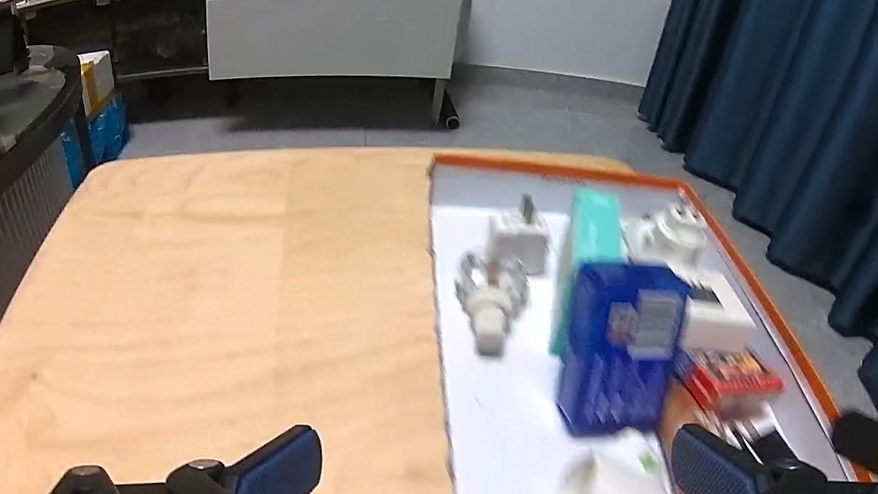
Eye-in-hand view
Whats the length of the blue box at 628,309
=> 0.099 meters.
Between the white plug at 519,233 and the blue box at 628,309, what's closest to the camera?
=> The blue box.
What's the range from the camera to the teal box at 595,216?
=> 0.356 meters.
